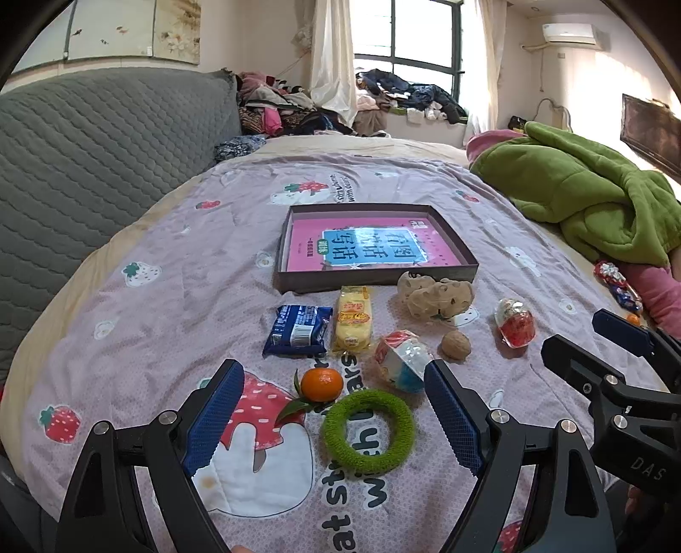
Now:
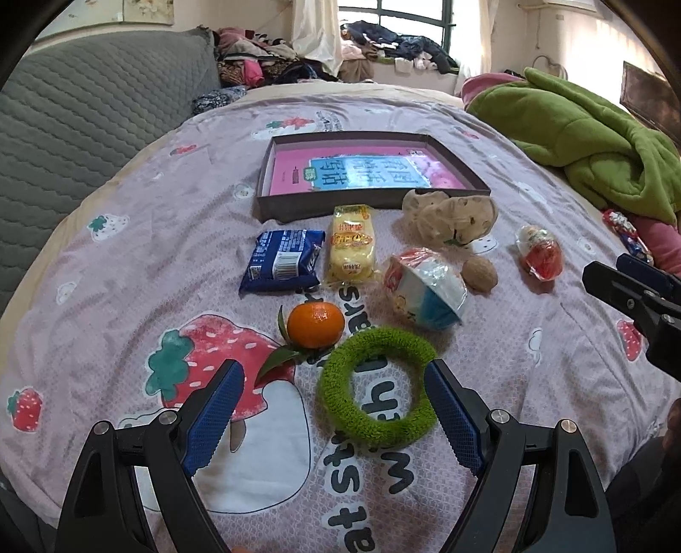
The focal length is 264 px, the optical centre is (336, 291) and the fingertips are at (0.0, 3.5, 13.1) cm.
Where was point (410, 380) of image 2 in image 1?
[389, 428]
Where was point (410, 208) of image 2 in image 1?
[404, 286]
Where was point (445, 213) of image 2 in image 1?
[431, 295]
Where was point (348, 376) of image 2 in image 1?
[343, 423]
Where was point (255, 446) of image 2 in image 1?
[272, 469]
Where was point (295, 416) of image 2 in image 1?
[303, 448]
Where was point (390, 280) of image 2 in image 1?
[378, 355]
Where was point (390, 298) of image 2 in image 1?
[378, 368]
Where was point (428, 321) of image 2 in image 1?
[404, 387]
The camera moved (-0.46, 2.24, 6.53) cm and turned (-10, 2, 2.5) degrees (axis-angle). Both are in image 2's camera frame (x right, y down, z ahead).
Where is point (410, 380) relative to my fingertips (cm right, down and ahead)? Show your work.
Same point in image 1: (389, 428)
Lens distortion: too large to triangulate
Depth by eye ~ 15.9 cm
Right of the camera ~ 4.8 cm
Down from the camera ~ 5.8 cm
From the fingertips = (right, down, depth) - fingertips = (4.8, 5.8, 15.9) - (0.0, 3.5, 13.1) = (4.8, 2.3, 2.8) cm
Between the fingers? no
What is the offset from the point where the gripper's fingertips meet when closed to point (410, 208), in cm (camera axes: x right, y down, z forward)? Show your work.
Same point in image 1: (404, 286)
Lens distortion: too large to triangulate
Depth by eye ~ 24.7 cm
Right of the camera ~ 7.4 cm
Down from the camera ~ -8.4 cm
From the fingertips = (right, down, depth) - fingertips = (7.4, -8.4, 24.7) - (0.0, 3.5, 13.1) = (7.4, -11.9, 11.6) cm
Between the fingers? no
